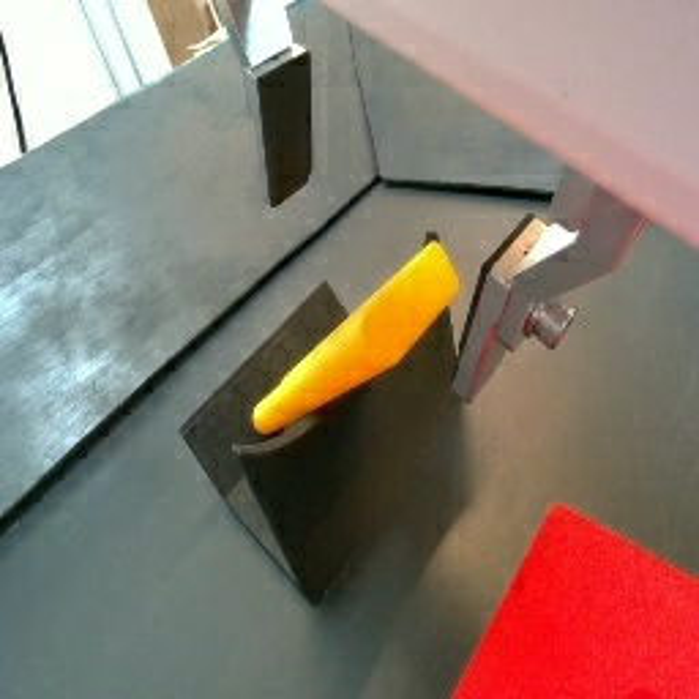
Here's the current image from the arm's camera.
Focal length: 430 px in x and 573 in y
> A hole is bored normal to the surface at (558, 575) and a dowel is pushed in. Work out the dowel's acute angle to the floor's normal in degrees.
0
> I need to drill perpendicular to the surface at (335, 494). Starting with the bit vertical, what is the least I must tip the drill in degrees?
89
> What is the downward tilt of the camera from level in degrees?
34
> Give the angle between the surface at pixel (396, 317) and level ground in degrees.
59
